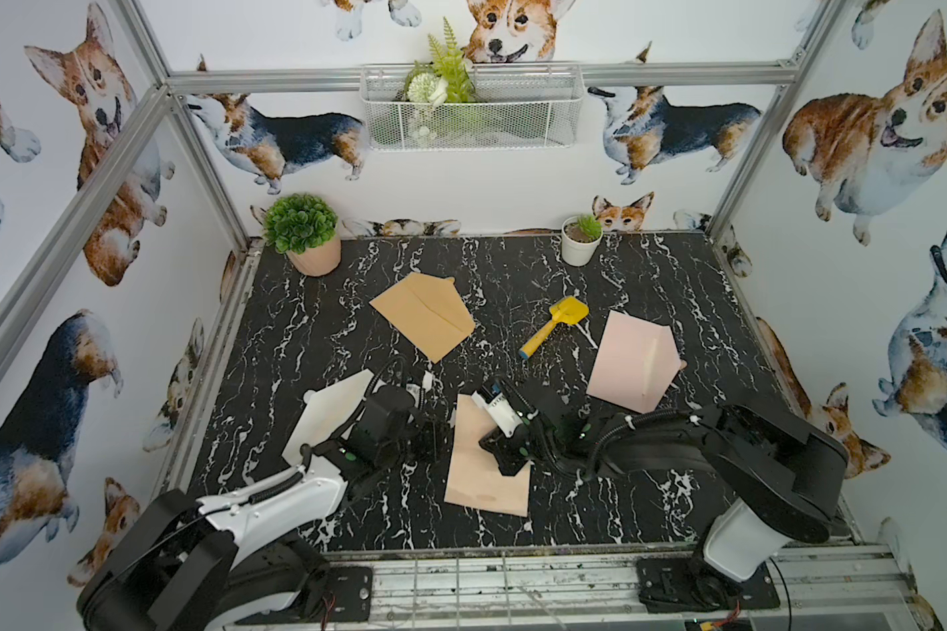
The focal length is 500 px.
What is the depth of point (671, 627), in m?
0.732
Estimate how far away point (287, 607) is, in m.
0.626
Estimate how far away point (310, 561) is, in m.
0.655
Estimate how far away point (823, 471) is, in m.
0.475
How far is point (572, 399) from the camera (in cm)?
96.1
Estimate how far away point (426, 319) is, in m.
1.083
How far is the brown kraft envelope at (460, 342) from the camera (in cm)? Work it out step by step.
Endpoints: (443, 361), (476, 323)
True span ≈ 10.7 cm
Apparent span = √((476 - 443)² + (361 - 323)²) = 50 px
Distance from the camera = focal length · true span / apparent span = 500 · 10.7 / 50 = 107.0 cm
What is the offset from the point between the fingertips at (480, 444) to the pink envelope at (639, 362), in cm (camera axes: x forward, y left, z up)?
12.0, -32.6, 12.6
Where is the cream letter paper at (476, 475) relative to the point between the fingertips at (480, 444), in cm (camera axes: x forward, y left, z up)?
-1.5, 0.8, -5.0
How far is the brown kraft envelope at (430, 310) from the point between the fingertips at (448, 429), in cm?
29.8
